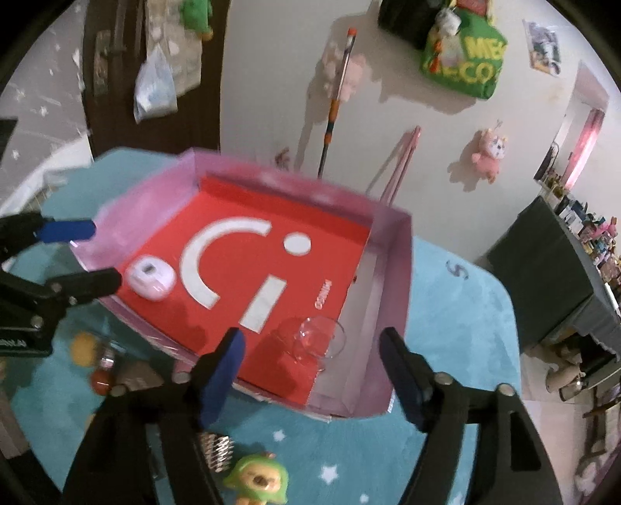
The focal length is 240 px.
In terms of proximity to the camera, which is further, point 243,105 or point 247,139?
point 247,139

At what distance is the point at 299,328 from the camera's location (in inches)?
8.63

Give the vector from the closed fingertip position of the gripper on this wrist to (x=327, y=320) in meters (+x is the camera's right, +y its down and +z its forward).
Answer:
(0.015, 0.012, 0.095)

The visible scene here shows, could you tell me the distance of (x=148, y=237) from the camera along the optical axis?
0.840 feet

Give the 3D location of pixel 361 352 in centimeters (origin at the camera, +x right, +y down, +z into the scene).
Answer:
(4.9, 7.9, 21.6)

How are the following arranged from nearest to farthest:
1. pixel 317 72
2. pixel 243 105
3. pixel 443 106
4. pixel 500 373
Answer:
pixel 500 373, pixel 443 106, pixel 317 72, pixel 243 105

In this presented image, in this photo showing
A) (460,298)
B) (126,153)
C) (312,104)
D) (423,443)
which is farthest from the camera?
(312,104)

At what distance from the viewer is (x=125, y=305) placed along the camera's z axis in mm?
194

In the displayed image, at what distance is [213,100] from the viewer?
38.71 inches

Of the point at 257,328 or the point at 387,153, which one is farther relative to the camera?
the point at 387,153

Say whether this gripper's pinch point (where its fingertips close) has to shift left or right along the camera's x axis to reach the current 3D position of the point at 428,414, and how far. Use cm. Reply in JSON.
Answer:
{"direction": "right", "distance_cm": 3.8}

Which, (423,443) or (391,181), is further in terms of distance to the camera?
(391,181)

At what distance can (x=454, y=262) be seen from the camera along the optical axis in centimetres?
32.3

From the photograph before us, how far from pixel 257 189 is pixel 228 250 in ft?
0.311

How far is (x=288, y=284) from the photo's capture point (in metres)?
0.250

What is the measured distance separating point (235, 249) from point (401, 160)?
1.033 m

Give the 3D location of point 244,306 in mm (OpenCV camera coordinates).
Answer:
(-65, 36, 227)

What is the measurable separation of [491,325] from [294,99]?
3.953ft

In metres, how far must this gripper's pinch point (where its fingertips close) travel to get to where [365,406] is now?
0.079

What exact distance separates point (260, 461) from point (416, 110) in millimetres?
1212

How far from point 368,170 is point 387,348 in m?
1.194

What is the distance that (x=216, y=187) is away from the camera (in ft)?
1.016

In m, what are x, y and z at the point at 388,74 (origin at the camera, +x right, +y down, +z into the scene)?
(0.337, -0.853, 0.735)

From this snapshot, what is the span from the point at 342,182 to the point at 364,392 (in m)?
1.210

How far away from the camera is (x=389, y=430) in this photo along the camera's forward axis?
169mm

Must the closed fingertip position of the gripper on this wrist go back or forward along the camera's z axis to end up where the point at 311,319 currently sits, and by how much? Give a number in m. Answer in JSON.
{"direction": "forward", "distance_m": 0.088}

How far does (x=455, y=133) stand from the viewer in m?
0.820
